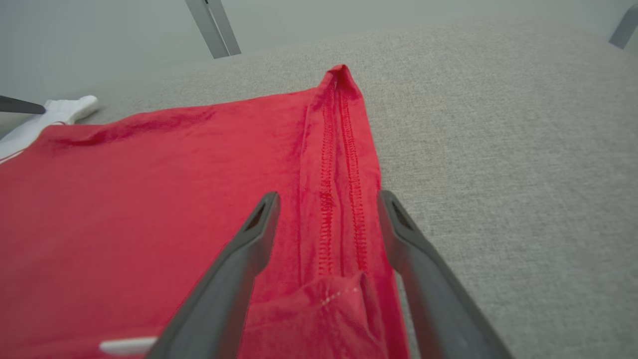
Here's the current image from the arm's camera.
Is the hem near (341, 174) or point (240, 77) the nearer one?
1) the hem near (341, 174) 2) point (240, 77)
1
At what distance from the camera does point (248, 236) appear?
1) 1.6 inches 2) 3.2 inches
2
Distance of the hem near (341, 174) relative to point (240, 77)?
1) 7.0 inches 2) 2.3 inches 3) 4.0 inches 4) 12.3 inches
1
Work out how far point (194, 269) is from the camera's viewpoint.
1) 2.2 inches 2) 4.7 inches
2
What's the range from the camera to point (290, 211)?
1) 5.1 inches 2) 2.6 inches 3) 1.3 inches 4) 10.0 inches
1
